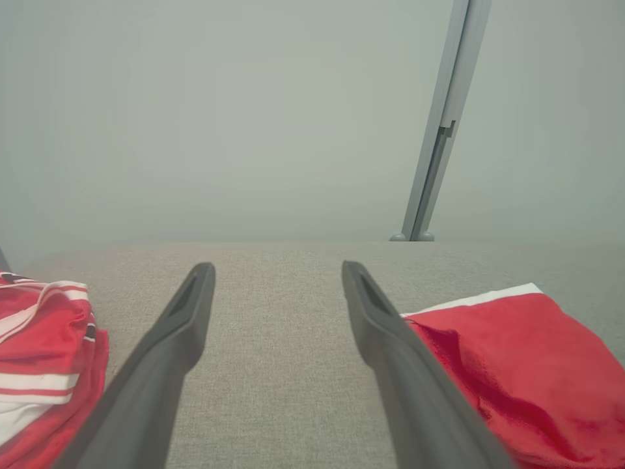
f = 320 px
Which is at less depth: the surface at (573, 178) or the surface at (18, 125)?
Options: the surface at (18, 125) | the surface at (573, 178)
the surface at (18, 125)
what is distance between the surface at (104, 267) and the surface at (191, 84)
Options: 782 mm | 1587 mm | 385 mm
385 mm
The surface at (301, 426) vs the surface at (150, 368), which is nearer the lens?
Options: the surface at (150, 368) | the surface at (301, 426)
the surface at (150, 368)
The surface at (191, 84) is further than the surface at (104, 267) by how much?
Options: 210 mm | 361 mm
210 mm
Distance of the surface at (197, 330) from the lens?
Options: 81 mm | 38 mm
81 mm
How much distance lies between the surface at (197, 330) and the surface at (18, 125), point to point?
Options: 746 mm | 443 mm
746 mm
